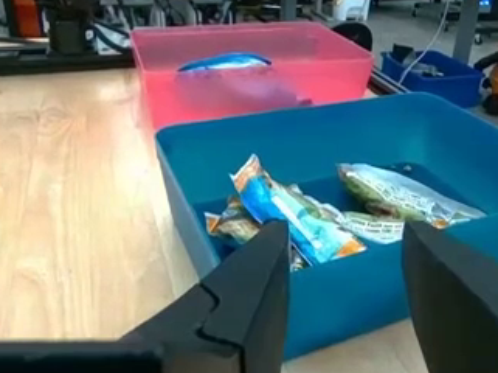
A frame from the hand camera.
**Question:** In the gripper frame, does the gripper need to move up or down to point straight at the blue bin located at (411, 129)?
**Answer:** Down.

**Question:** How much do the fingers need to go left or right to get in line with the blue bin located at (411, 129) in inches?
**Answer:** Right: 3.6 inches.

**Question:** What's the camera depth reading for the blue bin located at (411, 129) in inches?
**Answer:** 17.6 inches.

